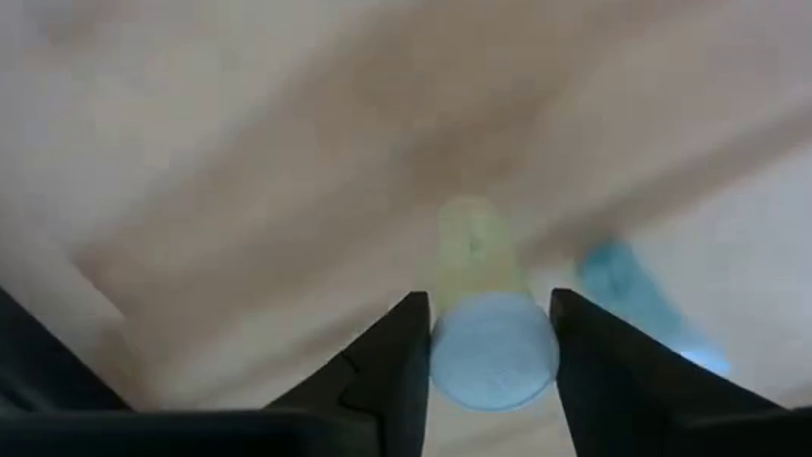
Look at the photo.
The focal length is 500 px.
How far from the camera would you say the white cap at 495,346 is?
Around 0.092 m.
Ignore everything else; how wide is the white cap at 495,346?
Around 0.024 m.
